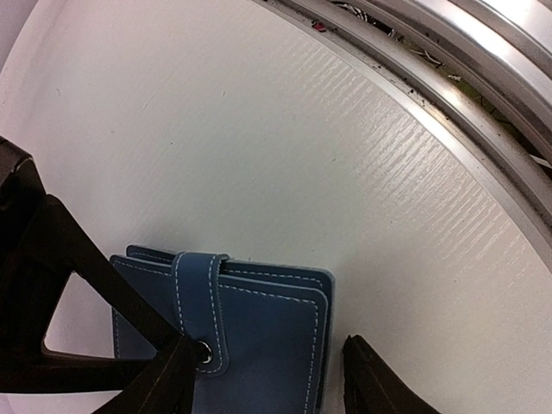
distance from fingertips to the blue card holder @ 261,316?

Around 0.6 in, I'd say.

